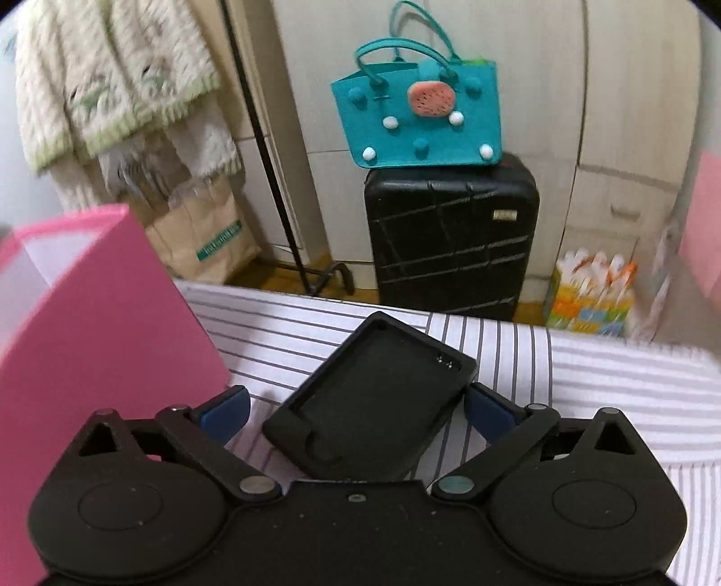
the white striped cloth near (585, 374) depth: 15 cm
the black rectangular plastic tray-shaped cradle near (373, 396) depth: 14 cm
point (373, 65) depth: 59 cm
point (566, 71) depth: 48 cm
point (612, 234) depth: 73 cm
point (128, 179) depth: 105 cm
